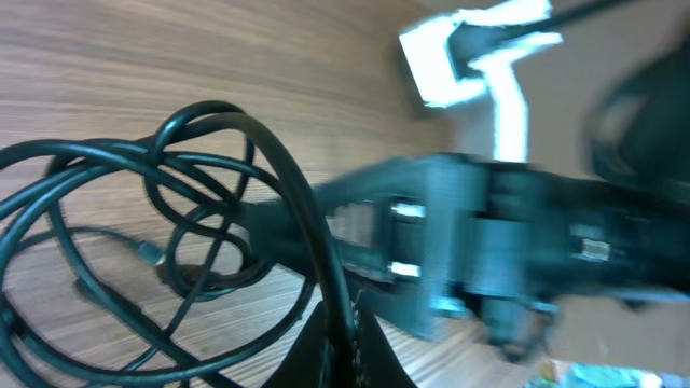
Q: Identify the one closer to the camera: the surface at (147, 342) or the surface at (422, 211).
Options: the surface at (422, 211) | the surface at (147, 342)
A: the surface at (422, 211)
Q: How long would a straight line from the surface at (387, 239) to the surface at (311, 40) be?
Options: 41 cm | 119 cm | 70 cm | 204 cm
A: 41 cm
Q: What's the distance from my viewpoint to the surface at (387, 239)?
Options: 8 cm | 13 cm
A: 13 cm
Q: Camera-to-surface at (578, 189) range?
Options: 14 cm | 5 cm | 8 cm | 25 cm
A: 14 cm
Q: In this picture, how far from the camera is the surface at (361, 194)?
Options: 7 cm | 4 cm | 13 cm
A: 13 cm
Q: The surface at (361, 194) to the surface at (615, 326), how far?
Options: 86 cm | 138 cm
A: 86 cm
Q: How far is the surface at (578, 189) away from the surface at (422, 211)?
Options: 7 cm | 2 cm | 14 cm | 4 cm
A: 7 cm
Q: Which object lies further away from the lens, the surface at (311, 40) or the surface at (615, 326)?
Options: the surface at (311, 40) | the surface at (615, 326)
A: the surface at (615, 326)
